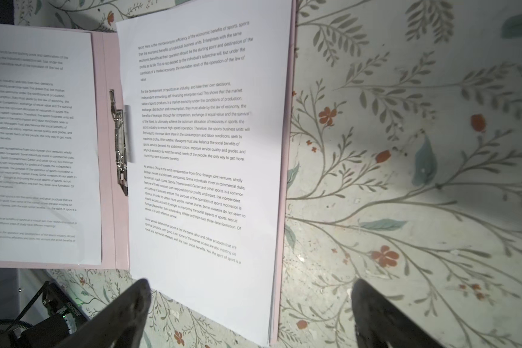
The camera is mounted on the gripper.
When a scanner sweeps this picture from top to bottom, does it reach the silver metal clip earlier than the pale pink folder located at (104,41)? no
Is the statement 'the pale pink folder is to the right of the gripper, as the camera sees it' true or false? false
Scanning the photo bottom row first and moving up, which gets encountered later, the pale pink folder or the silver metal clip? the pale pink folder
